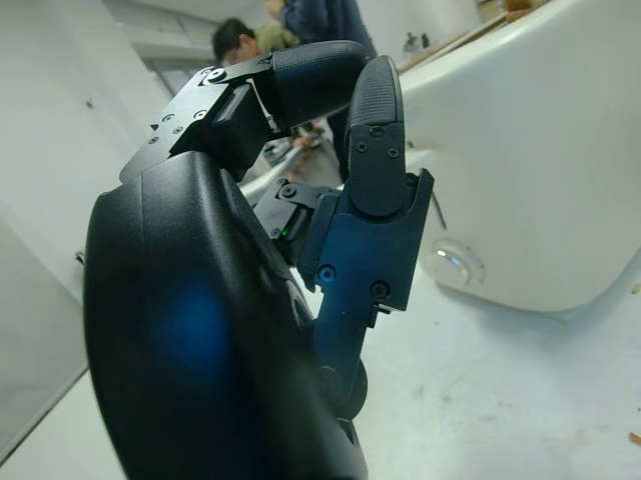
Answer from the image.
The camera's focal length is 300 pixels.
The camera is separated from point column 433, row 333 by 23.0 cm.
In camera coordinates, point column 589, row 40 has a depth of 13.4 cm.
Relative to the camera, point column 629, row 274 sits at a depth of 18.7 cm.
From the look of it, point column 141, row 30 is 265.4 cm from the camera.
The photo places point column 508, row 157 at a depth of 14.9 cm.
